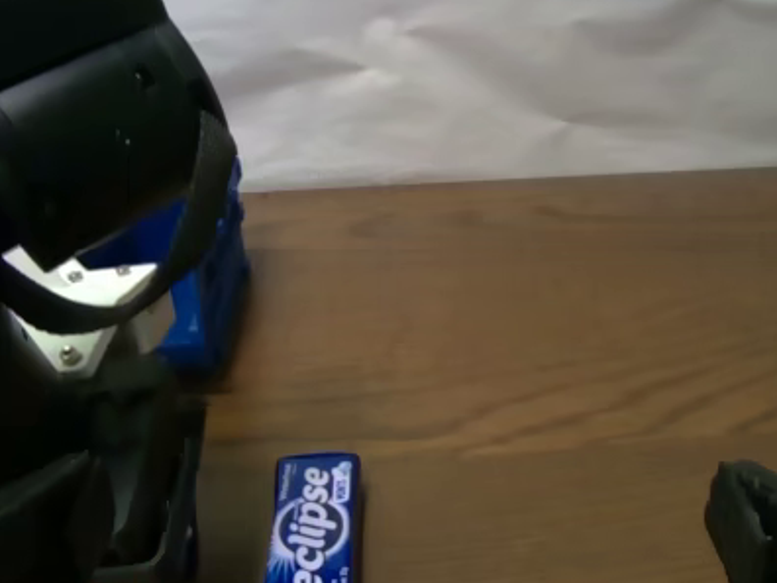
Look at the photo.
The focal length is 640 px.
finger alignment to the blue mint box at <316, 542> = left 4.2cm, down 14.6cm
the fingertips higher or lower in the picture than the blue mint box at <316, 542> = higher
